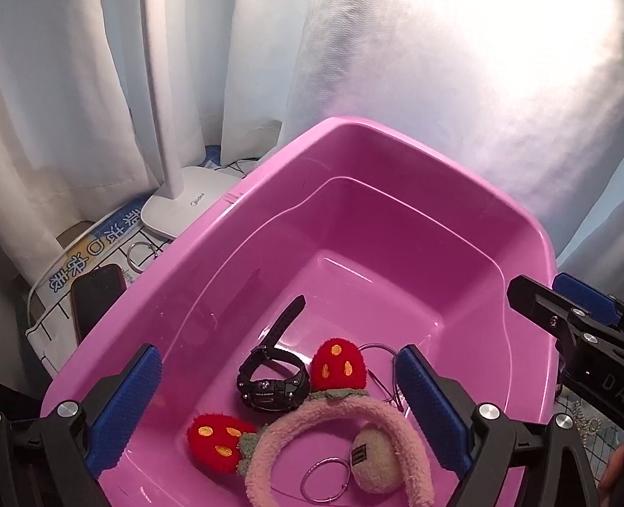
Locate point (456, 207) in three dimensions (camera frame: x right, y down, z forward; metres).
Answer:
(0.146, -0.046, 0.281)

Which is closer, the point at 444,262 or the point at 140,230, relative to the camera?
the point at 444,262

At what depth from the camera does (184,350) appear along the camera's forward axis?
0.198 meters

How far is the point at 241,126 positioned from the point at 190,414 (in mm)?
387

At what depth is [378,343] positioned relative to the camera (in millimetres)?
344

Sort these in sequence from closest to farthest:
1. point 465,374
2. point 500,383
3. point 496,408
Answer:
point 496,408 < point 500,383 < point 465,374

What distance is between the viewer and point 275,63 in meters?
0.334

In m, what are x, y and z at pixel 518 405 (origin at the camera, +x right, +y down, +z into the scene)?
(0.148, 0.103, 0.157)

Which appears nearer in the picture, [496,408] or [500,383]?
[496,408]

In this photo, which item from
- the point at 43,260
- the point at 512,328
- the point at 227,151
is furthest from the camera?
the point at 227,151

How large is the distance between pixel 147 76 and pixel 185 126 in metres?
0.143

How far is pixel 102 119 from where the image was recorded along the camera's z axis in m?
0.254

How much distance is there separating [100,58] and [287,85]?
0.808 ft

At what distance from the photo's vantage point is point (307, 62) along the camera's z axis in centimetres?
24.1

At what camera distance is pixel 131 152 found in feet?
1.053

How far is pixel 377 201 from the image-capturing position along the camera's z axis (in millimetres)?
324

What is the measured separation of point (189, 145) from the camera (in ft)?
1.414

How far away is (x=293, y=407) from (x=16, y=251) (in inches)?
14.34

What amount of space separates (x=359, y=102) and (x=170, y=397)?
0.310 meters

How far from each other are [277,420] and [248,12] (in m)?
0.437

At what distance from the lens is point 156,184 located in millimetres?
393

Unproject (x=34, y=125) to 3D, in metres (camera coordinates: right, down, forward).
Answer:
(-0.317, -0.157, 0.221)

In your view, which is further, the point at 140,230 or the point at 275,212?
the point at 140,230
